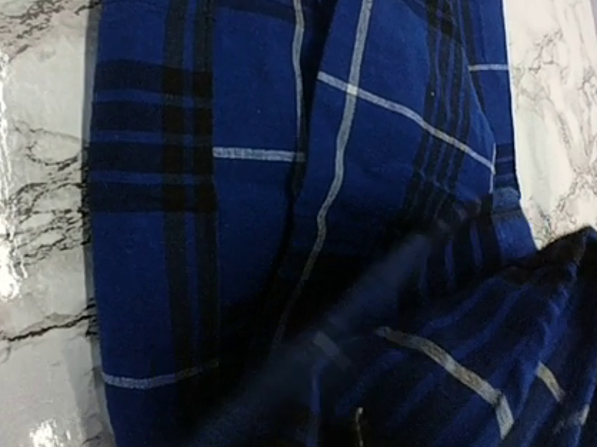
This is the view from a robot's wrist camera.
From this vantage point, how far off is the point at (334, 63)?
[a] 95mm
[b] 230mm
[c] 148mm
[c] 148mm
Which one is less deep in the scene, the point at (316, 176) or the point at (22, 39)?
[a] the point at (316, 176)
[b] the point at (22, 39)
[b] the point at (22, 39)
For this image, determine the depth of the point at (74, 32).
[a] 519mm
[b] 249mm
[c] 120mm
[c] 120mm
So how far away from us is the point at (57, 49) in this picture?
[a] 117mm
[b] 58mm
[a] 117mm
Can you tell how far the point at (550, 359) is from the camera?
[a] 151mm
[b] 103mm
[c] 220mm
[b] 103mm
